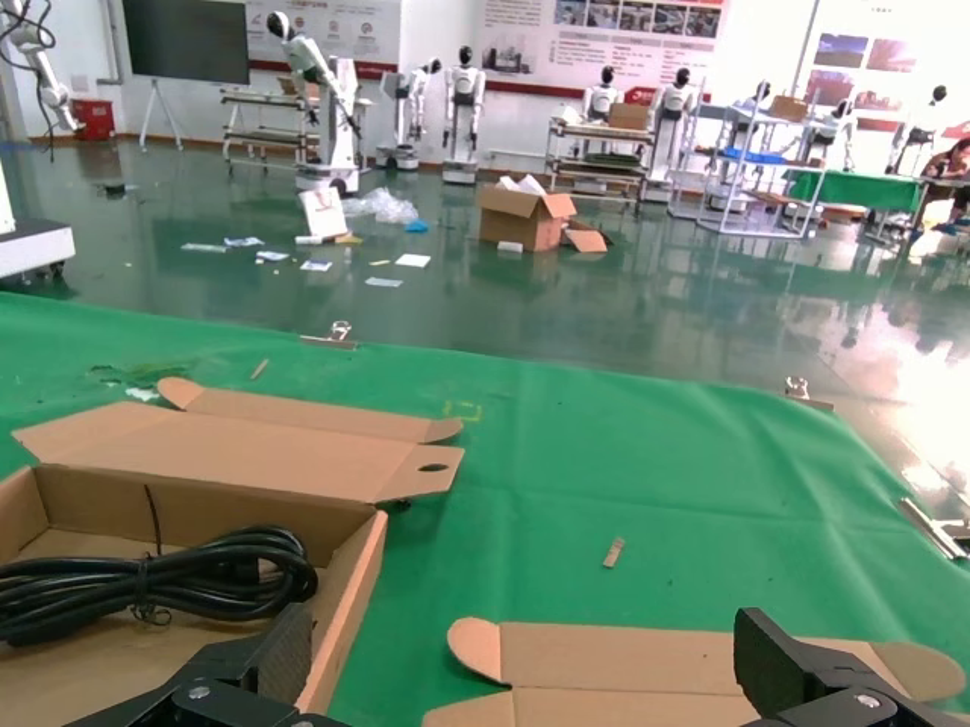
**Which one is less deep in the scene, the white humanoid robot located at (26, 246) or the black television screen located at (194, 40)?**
white humanoid robot

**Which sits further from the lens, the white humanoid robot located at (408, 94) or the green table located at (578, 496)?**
white humanoid robot

